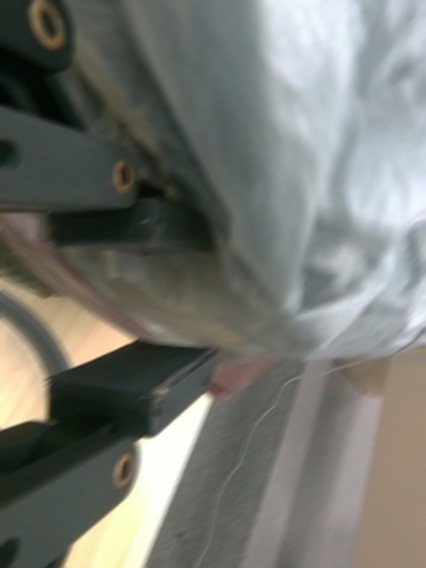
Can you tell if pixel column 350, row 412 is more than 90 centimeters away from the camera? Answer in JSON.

{"answer": true}

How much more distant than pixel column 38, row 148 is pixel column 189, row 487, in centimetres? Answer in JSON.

{"answer_cm": 117}

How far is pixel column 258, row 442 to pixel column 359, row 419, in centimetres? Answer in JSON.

{"answer_cm": 85}

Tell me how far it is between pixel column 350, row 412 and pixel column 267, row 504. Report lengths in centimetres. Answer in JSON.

{"answer_cm": 72}

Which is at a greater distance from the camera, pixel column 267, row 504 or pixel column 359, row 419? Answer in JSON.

{"answer": "pixel column 359, row 419"}

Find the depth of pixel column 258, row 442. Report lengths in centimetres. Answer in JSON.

{"answer_cm": 146}

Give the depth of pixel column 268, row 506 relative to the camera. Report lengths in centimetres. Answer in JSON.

{"answer_cm": 148}

